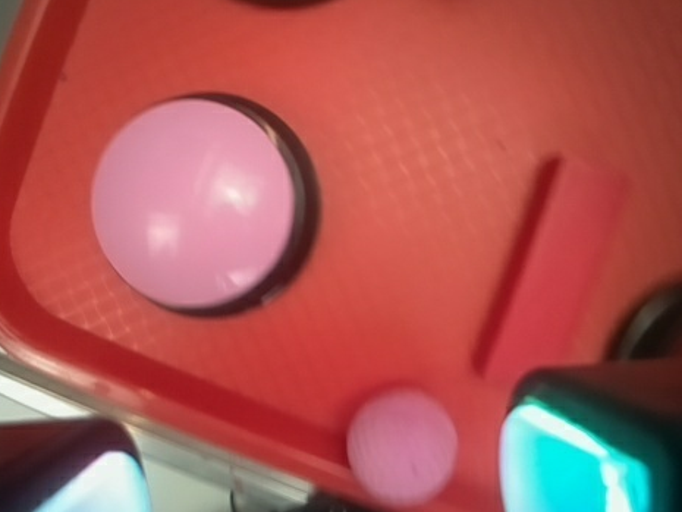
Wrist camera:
Estimate how far from the lens the spot at pixel (209, 433) is. Give it in millimeters. 184 millimeters
Where along the depth axis is the spot at pixel (671, 107), counting from the camera, in millimeters? 190 millimeters
How far does the spot at pixel (489, 408) sit from the spot at pixel (671, 107), in millimeters? 142 millimeters
Which is closer: the spot at pixel (63, 266), the spot at pixel (170, 292)? The spot at pixel (170, 292)
Find the distance between the spot at pixel (489, 408) and the camera. Give it in millimeters. 195 millimeters
Range to the spot at pixel (367, 474), in millimeters? 163 millimeters
Give the depth of the spot at pixel (253, 304) relative to the camera. Give it in millimeters. 176 millimeters
